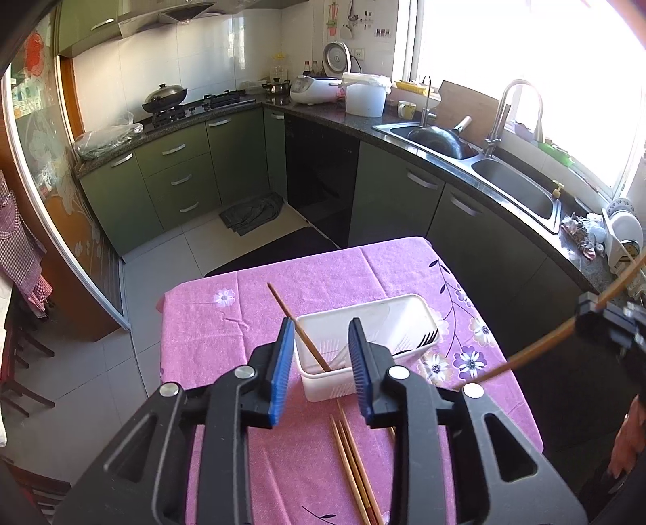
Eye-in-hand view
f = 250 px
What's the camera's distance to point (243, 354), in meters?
0.364 m

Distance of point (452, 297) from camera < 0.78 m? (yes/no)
yes

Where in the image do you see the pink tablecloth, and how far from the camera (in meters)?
(210, 331), 0.387 m

